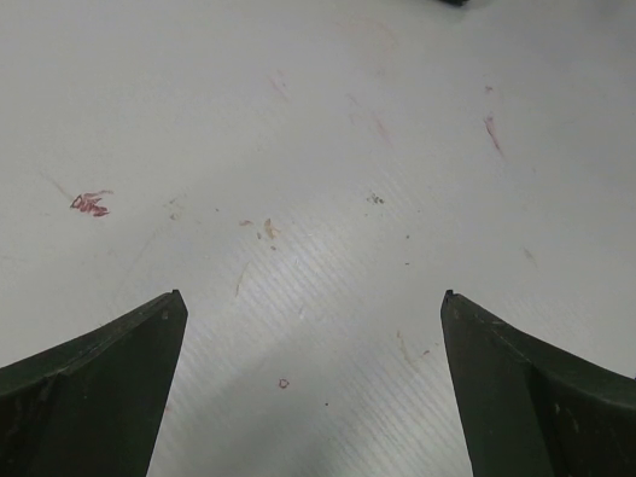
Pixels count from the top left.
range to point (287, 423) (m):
0.197
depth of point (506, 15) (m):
0.341
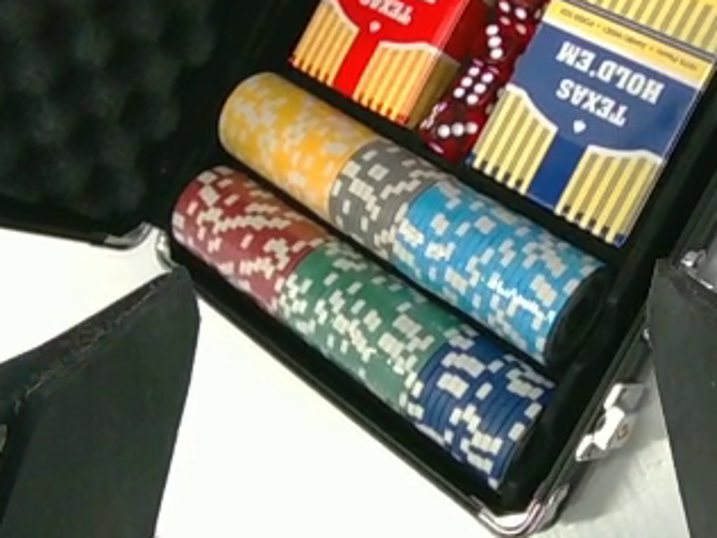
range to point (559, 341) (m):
0.290
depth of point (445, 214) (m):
0.310
